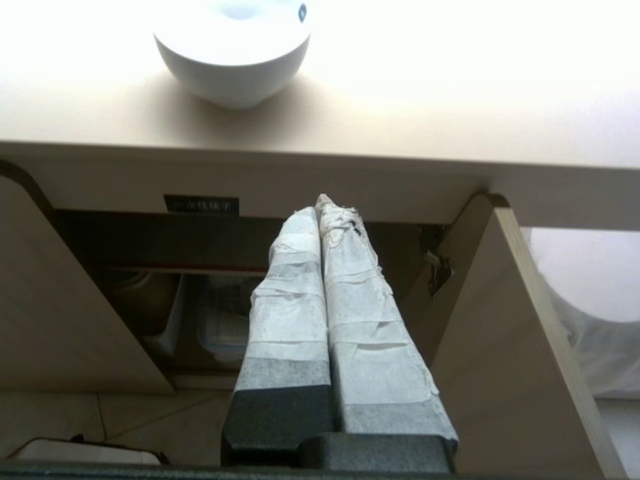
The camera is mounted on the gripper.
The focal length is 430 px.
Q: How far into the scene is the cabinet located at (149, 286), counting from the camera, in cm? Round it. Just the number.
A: 85
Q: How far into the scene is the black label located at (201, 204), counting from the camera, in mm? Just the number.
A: 396
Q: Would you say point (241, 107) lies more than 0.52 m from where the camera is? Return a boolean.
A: False
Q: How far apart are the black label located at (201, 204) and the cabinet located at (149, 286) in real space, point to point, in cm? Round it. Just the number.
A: 52
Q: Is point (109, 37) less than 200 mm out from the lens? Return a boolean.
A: False
